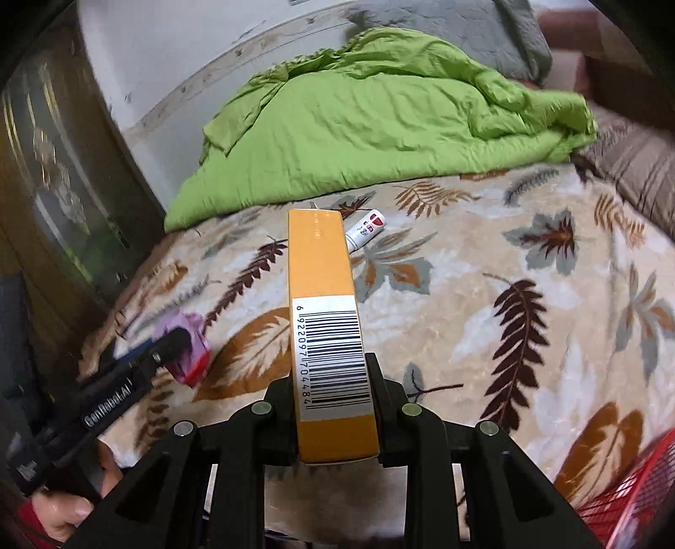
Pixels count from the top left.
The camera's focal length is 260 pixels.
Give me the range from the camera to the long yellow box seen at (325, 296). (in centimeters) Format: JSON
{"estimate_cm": 9.5}
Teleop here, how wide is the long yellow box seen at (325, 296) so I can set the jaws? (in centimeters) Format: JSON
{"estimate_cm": 2.5}
